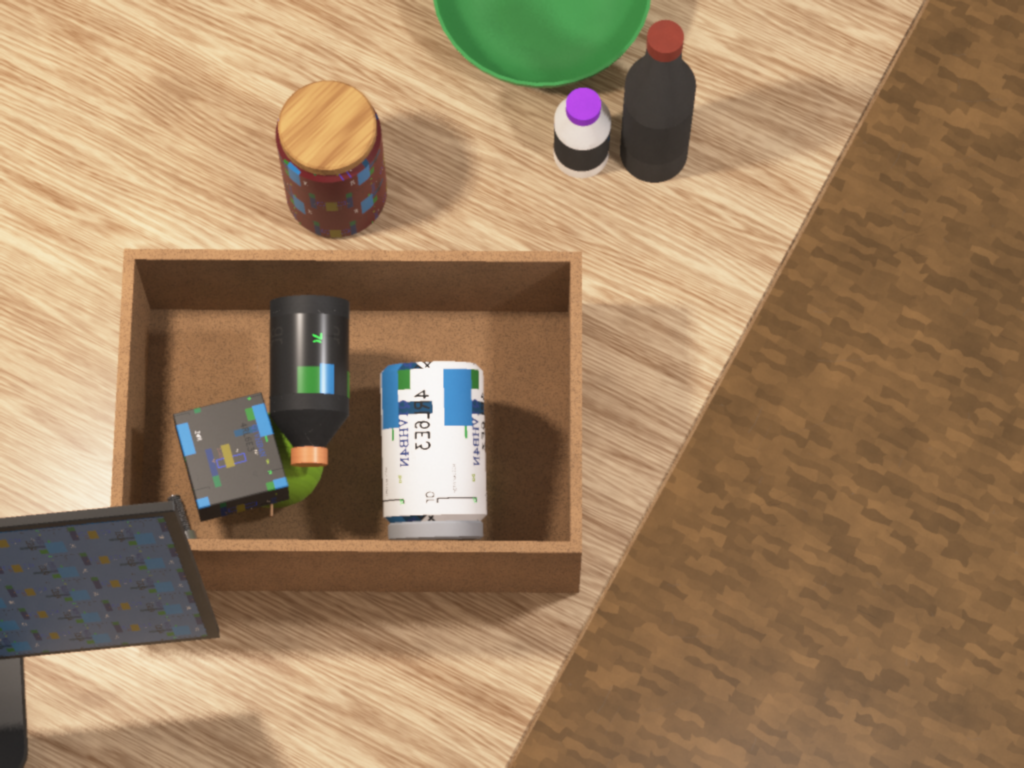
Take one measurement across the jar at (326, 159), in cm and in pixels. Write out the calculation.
Actual size ≈ 8.5 cm
Edge pixels: (281, 168), (382, 149)
Size in pixels = √((382 − 281)² + (168 − 149)²) = 103 px
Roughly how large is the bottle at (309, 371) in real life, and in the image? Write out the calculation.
Actual size ≈ 13.9 cm
Edge pixels: (309, 295), (309, 466)
Size in pixels = 466 − 295 = 171 px
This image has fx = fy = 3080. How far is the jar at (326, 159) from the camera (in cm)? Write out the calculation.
Distance from the camera = focal length × actual size ÷ size in pixels = 3080 × 8.5 ÷ 103 = 254.2 cm
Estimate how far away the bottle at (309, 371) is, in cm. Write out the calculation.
Distance from the camera = focal length × actual size ÷ size in pixels = 3080 × 13.9 ÷ 171 = 250.4 cm
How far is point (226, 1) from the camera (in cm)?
276.3
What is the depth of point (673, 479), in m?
3.361
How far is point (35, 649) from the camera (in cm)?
245.1
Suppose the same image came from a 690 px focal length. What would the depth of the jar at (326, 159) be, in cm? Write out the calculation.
Distance from the camera = focal length × actual size ÷ size in pixels = 690 × 8.5 ÷ 103 = 56.9 cm
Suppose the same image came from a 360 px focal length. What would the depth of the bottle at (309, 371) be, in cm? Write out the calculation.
Distance from the camera = focal length × actual size ÷ size in pixels = 360 × 13.9 ÷ 171 = 29.3 cm
